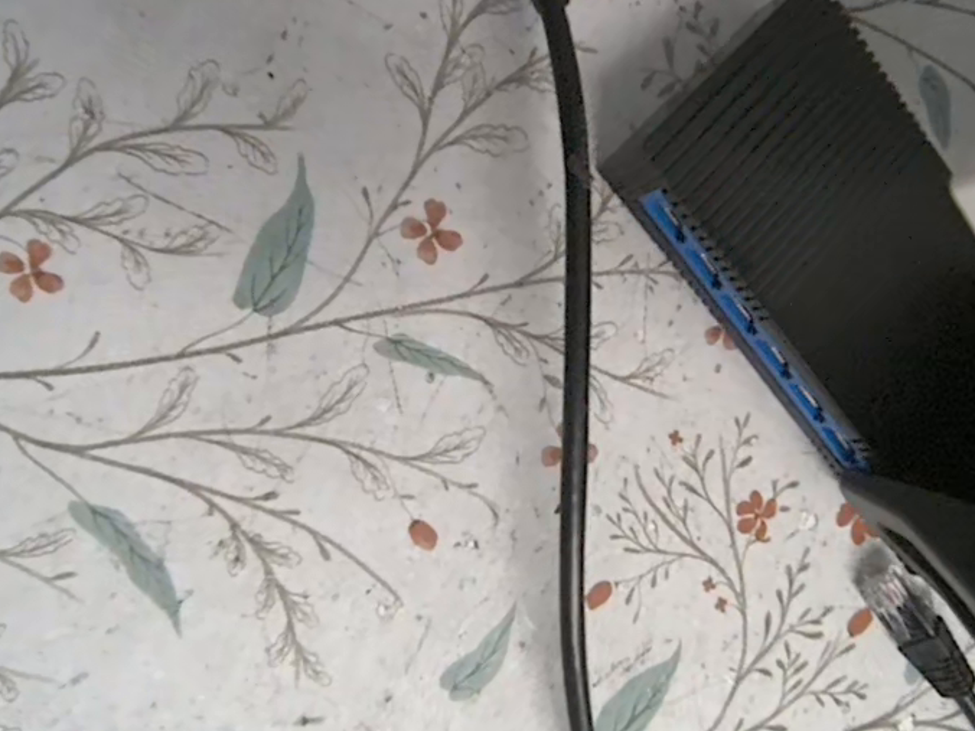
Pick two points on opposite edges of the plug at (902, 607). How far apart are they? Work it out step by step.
Actual span ≈ 5.0 cm
Edges: (861, 548), (964, 695)
Span in the image = sqrt((964 - 861)^2 + (695 - 548)^2) = 179 px
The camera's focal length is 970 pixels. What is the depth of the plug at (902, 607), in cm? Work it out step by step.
Depth = focal length * actual span / span in the image = 970 * 5.0 / 179 = 27.1 cm
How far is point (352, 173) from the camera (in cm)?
23.0
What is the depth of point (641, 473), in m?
0.258
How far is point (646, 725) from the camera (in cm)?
26.1
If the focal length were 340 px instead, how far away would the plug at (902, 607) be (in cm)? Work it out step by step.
Depth = focal length * actual span / span in the image = 340 * 5.0 / 179 = 9.5 cm
